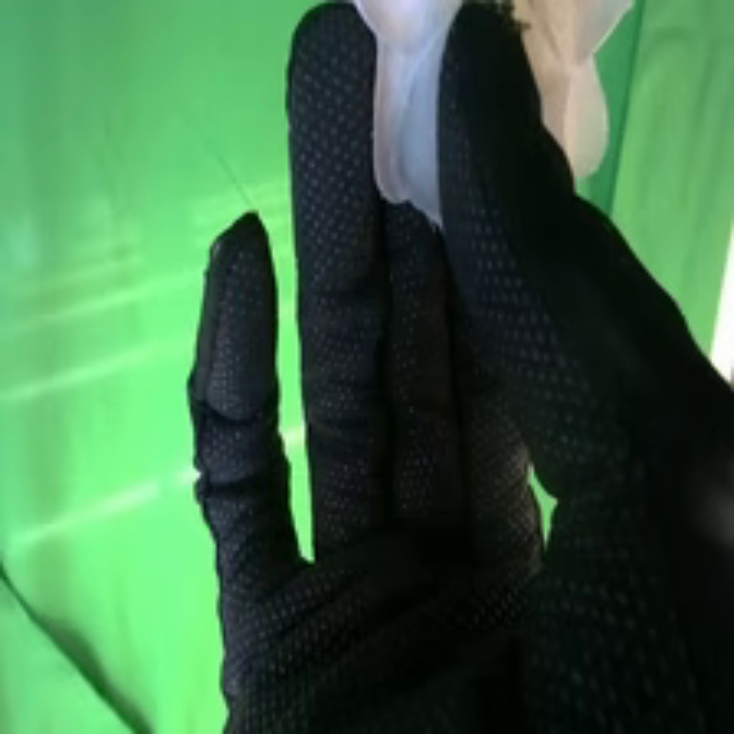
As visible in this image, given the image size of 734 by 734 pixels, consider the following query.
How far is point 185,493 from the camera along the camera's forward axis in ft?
2.342

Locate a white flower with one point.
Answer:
[411,99]

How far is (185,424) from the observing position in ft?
2.272

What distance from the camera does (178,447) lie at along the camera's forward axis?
0.699m
